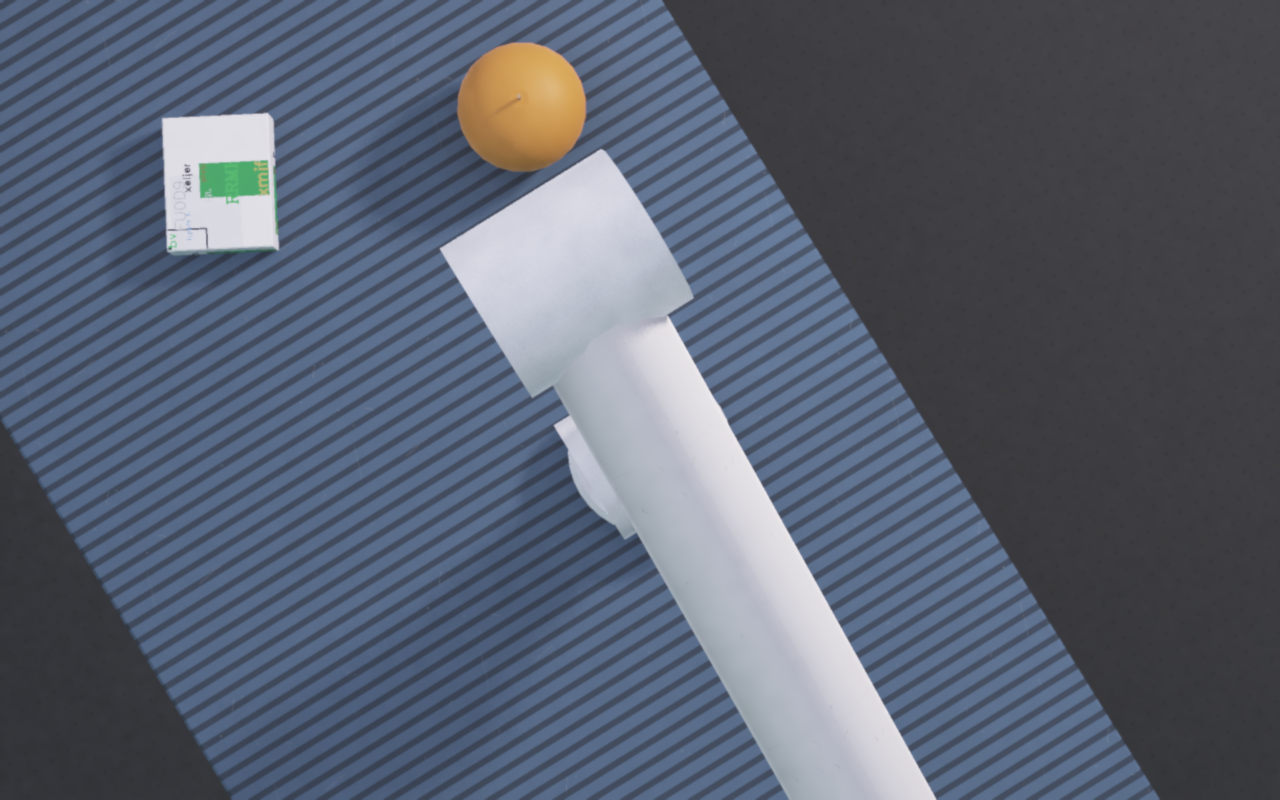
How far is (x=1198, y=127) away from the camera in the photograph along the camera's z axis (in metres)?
2.617

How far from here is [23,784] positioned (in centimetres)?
259.0

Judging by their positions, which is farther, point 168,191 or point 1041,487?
point 1041,487

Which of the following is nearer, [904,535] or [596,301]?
[596,301]

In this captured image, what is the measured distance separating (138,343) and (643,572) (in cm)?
36.3

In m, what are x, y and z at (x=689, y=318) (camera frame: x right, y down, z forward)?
(0.032, -0.053, 1.950)

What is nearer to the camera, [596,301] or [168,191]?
[596,301]

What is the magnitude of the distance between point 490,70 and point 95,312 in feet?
1.014

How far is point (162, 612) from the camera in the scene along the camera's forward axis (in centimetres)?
194.1

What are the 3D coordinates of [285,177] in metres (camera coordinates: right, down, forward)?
(-0.233, -0.146, 1.955)

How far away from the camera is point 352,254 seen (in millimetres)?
1952

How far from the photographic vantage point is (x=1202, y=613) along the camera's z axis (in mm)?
2596

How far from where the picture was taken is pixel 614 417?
4.461 ft

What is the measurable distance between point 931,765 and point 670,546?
1.985 ft

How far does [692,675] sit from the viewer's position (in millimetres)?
1939

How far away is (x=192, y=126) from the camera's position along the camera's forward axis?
1928 mm

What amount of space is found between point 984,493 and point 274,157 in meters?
0.877

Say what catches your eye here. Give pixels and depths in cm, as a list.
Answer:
- box (220, 184): 192.6 cm
